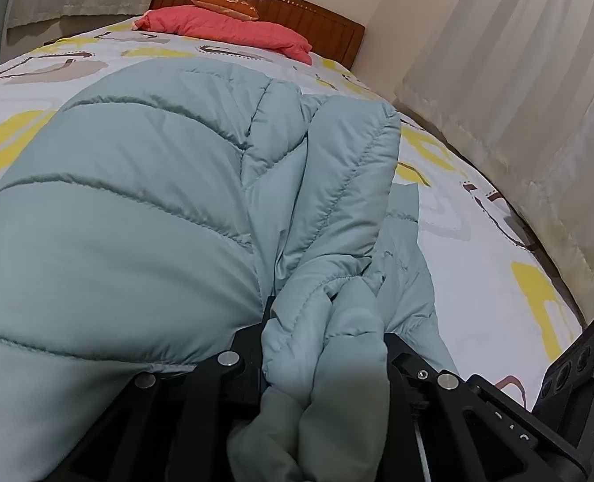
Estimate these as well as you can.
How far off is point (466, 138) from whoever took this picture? Roughly 26.6 inches
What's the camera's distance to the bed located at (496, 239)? Roughly 15.3 inches
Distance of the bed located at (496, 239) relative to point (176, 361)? Roughly 19.6 inches
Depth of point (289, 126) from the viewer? Roughly 5.7 inches
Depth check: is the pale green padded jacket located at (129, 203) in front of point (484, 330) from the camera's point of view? Yes
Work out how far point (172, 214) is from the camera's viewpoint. Roughly 4.2 inches
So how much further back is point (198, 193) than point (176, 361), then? Roughly 1.2 inches
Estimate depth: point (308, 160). Roughly 5.4 inches
